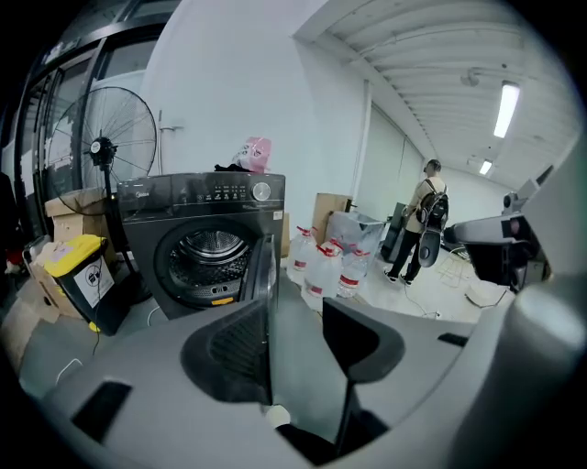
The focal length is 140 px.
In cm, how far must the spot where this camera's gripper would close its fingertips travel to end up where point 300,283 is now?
116.3

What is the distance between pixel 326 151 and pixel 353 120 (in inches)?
25.15

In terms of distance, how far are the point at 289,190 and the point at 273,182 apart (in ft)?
2.804

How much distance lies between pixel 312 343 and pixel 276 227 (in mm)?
733

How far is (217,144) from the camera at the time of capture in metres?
0.859

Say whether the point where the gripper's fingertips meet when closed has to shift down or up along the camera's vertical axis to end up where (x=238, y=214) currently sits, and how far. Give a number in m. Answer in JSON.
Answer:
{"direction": "up", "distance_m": 0.122}

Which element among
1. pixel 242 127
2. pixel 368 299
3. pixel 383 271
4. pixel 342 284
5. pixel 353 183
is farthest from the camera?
pixel 383 271

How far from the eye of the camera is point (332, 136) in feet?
4.222

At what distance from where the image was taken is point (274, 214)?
0.534 meters

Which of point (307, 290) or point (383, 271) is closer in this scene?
point (307, 290)

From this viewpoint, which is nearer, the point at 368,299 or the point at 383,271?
the point at 368,299

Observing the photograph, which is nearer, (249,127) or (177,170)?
(177,170)

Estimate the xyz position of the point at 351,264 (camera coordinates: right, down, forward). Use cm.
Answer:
(51.8, 26.9, 117.8)

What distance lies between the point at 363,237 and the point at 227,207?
1.302m

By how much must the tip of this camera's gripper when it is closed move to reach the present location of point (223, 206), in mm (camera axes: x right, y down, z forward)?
(-239, -145, 310)

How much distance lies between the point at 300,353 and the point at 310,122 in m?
1.824

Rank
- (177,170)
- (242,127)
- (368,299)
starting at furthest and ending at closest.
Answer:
(368,299), (242,127), (177,170)

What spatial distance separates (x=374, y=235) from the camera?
1445 mm

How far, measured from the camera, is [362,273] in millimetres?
1201

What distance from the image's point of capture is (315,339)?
0.744 meters

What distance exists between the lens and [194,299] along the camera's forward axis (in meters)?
0.514

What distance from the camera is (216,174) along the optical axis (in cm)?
37.5

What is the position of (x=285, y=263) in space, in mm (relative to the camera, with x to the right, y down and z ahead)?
(-88, 306, 1440)

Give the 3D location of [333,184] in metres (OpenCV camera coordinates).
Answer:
(0.462, -0.589, 1.543)

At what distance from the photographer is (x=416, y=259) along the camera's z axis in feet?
4.989

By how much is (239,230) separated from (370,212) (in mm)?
2491

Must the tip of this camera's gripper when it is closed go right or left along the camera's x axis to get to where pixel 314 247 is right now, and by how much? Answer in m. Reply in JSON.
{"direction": "right", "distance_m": 0.131}
